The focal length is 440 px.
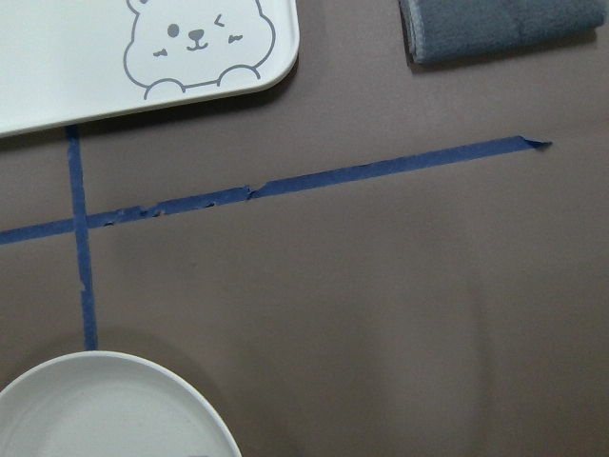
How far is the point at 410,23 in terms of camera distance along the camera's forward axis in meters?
0.286

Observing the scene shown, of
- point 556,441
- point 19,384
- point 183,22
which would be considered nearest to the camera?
point 556,441

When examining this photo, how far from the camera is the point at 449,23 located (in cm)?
28.0

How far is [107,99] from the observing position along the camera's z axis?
1.054ft

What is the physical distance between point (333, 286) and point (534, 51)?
20.0cm

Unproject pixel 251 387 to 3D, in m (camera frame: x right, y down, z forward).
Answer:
(-0.035, 0.105, 0.289)

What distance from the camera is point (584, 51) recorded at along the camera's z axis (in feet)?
0.921

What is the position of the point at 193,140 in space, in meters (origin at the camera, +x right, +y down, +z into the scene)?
(-0.079, -0.061, 0.311)

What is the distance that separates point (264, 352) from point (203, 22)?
0.237 m

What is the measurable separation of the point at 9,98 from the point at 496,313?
380 mm

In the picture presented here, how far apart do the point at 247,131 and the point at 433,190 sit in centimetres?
13.2

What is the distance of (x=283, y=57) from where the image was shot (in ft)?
1.000

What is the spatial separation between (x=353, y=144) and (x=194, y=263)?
0.135 m

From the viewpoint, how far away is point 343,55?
30.2 centimetres

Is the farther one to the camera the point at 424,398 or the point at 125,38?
the point at 125,38

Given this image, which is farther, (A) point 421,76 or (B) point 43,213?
(B) point 43,213

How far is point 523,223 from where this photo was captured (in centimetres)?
27.6

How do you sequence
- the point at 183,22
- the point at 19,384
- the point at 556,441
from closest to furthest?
the point at 556,441, the point at 19,384, the point at 183,22

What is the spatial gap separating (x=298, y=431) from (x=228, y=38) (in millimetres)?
272

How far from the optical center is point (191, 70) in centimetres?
31.5

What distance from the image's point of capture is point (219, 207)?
0.304 metres

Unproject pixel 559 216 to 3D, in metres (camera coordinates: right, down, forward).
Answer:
(0.158, -0.007, 0.273)

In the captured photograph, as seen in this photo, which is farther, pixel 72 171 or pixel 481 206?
pixel 72 171
